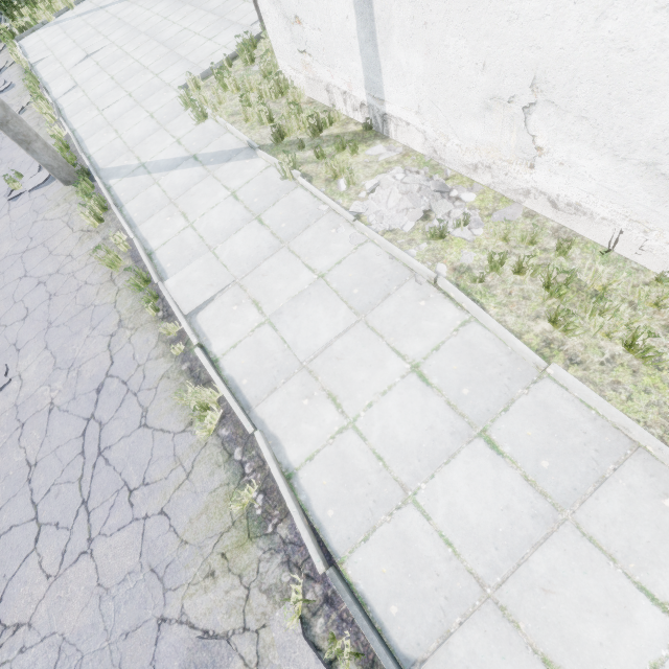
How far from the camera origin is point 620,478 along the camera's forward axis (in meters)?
3.12

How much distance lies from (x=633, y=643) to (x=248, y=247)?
20.8 feet

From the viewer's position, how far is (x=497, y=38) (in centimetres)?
358

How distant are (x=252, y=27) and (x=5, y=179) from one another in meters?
8.10

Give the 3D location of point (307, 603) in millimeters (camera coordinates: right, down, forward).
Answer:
(-236, 2386, 2965)

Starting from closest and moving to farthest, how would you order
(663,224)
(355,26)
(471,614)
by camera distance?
(471,614)
(663,224)
(355,26)

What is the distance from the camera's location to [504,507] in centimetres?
324

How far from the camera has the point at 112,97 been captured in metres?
10.2

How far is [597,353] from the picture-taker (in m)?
3.64

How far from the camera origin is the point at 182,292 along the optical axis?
555 centimetres

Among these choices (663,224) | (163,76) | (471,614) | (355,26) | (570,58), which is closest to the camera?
(471,614)

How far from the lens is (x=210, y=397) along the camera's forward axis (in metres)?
4.47

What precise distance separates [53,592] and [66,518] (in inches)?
30.4

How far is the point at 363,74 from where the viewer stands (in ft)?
18.4

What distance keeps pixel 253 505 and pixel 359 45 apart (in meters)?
6.76

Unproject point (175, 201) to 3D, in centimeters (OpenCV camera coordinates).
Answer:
(-330, -276, 693)

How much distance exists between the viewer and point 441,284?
4.40m

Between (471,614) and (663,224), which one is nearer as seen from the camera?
(471,614)

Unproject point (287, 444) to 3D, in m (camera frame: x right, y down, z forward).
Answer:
(-0.56, 1.33, 4.04)

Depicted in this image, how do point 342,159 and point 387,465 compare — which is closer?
point 387,465

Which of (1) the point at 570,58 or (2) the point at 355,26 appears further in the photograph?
(2) the point at 355,26

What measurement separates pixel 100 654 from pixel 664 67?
762cm

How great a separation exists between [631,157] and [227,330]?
517cm
